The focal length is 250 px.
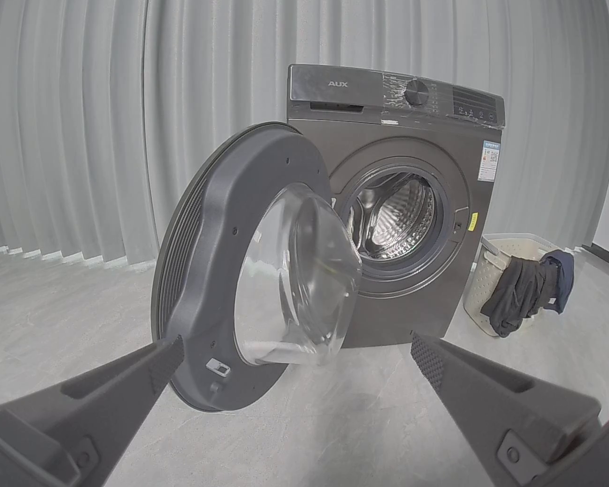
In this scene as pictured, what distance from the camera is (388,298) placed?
0.73 m

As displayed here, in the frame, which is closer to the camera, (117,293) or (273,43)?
(273,43)

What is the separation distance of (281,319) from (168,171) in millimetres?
1047

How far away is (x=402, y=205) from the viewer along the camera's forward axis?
870mm

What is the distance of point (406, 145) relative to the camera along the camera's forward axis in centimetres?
54.5

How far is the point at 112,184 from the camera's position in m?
1.01

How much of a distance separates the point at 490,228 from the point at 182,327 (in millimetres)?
1718

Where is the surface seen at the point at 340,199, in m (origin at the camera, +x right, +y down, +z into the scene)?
(0.091, -0.109, 0.601)

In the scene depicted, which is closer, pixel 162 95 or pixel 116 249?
pixel 162 95

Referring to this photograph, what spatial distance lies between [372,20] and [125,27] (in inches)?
44.08

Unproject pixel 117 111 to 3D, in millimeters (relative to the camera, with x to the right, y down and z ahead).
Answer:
(-858, -586, 840)

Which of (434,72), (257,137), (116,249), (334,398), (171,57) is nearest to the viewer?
(257,137)

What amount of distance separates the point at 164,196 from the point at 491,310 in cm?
145.9

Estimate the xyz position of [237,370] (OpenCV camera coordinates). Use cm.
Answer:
(-8.4, 16.7, 29.7)

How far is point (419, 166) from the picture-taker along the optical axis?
22.43 inches

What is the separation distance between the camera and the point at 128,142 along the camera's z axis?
921mm

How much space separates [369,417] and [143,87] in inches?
57.98

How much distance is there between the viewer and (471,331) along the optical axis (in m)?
0.88

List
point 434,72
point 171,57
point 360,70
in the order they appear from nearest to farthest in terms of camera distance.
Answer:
1. point 360,70
2. point 171,57
3. point 434,72

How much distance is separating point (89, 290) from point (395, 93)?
4.829ft

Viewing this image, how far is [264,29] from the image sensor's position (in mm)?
798

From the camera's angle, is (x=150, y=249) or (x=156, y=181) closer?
(x=156, y=181)

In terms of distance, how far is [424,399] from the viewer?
64.2 centimetres
